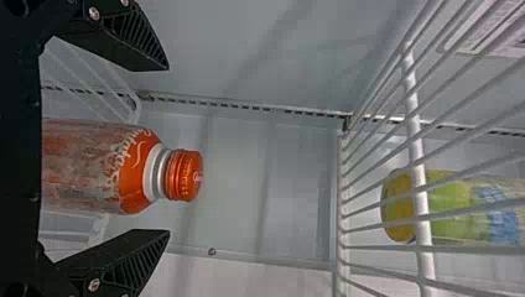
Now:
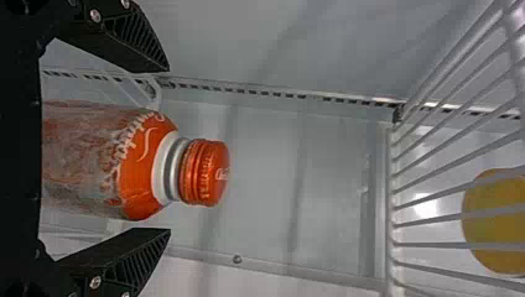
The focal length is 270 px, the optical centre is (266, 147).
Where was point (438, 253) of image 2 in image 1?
[380, 238]
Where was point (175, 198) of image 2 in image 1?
[161, 196]
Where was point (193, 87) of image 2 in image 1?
[171, 100]
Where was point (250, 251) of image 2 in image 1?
[224, 244]
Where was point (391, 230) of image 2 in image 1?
[341, 221]
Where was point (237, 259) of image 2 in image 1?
[211, 251]
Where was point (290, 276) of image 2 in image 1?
[258, 263]
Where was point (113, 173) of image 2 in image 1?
[113, 177]
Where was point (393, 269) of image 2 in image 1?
[341, 252]
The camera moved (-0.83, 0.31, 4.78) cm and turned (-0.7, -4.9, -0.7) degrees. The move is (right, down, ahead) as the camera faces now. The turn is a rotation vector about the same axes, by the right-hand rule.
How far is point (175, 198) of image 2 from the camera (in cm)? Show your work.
In image 1: (161, 196)
Lens distortion: small
Corrected for the turn = (161, 196) rotated by (0.7, 4.9, 0.7) degrees = (186, 190)
Shift in x = 186 − 175 = 11 px
Pixels from centre = 186 − 266 = -80 px
Depth = (focal length × move right − pixels from centre × move ahead) ÷ shift = (270 × (-0.83) − (-80) × 4.78) ÷ 11 = (-224.1 − (-382.4)) ÷ 11 = 158.3 ÷ 11 = 14.4 cm
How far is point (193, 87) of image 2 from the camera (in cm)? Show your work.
In image 1: (171, 100)
Lens distortion: small
Corrected for the turn = (171, 100) rotated by (0.7, 4.9, 0.7) degrees = (197, 97)
Shift in y = 97 − 87 = 10 px
Pixels from centre = 97 − 147 = -50 px
Depth = (focal length × move down − pixels from centre × move ahead) ÷ shift = (270 × 0.31 − (-50) × 4.78) ÷ 10 = (83.7 − (-239)) ÷ 10 = 322.7 ÷ 10 = 32.3 cm
